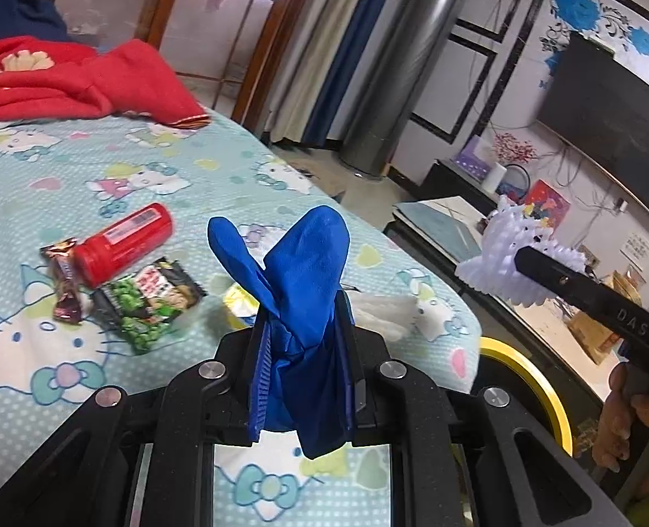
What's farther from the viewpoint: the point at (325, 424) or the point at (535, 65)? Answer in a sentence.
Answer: It would be the point at (535, 65).
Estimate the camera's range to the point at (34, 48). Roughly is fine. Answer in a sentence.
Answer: It's roughly 32 cm from the lens.
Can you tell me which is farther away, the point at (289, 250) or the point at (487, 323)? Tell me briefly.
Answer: the point at (487, 323)
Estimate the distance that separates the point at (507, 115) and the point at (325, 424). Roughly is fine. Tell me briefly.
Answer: Looks like 252 cm.
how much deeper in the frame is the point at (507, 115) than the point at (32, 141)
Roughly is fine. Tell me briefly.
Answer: Close to 170 cm.
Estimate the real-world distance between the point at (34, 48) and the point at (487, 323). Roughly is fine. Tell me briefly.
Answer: ~121 cm
